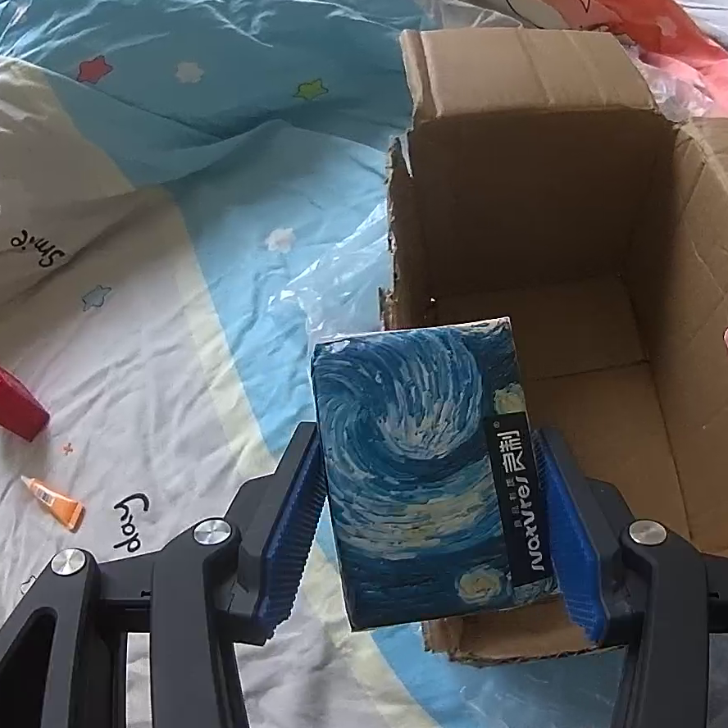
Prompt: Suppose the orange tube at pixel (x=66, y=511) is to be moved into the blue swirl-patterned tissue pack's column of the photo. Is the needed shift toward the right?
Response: Yes

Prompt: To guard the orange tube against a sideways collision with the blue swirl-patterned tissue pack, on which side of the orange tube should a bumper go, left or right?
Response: Right

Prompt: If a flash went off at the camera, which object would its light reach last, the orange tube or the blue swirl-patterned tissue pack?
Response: The orange tube

